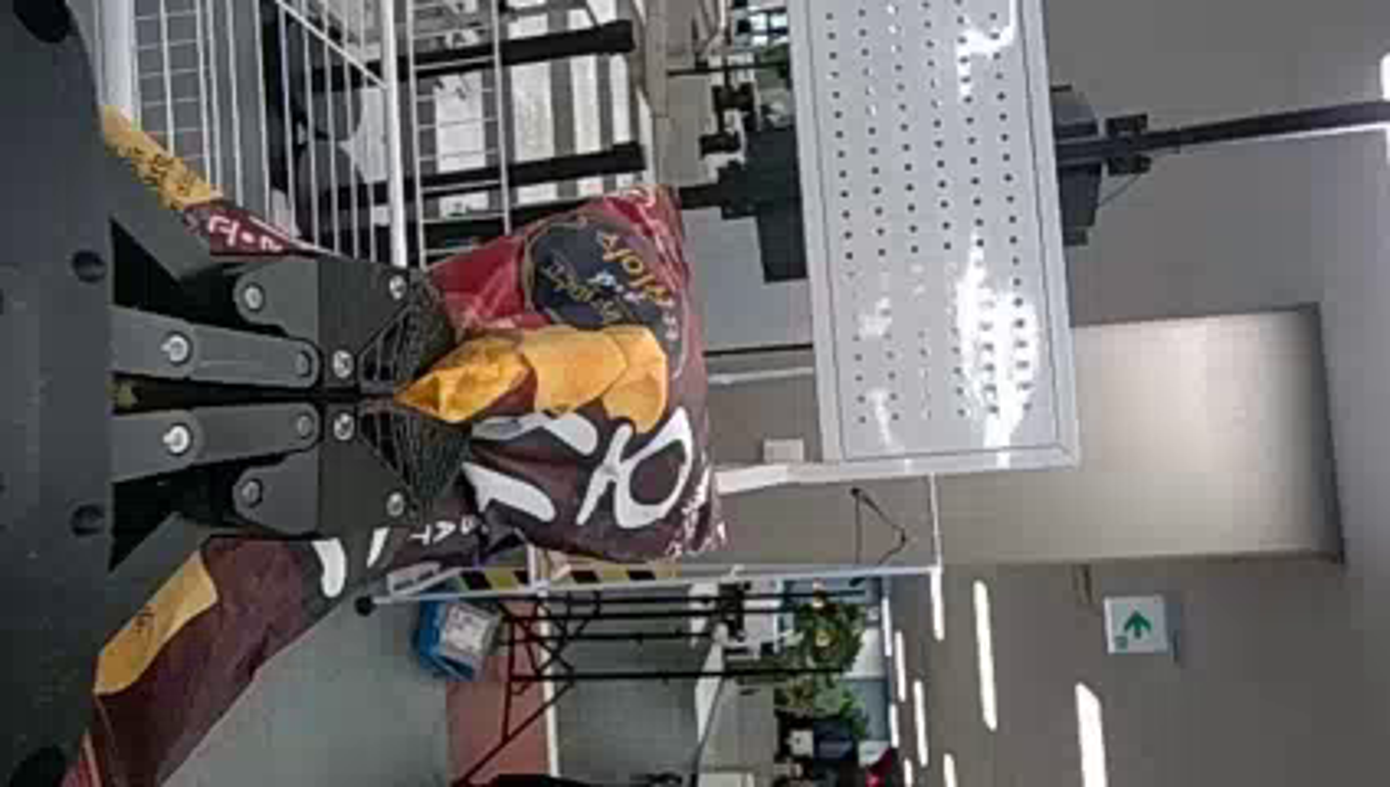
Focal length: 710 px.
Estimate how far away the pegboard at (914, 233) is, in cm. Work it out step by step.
Real size ≈ 19.4 cm
Edges: (806, 242), (1058, 222)
Apparent size = √((1058 - 806)² + (242 - 222)²) = 253 px
Depth = focal length · real size / apparent size = 710 · 19.4 / 253 = 54.4 cm
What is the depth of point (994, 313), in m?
0.55
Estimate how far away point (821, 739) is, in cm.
649.9
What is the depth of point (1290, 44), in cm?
205.4
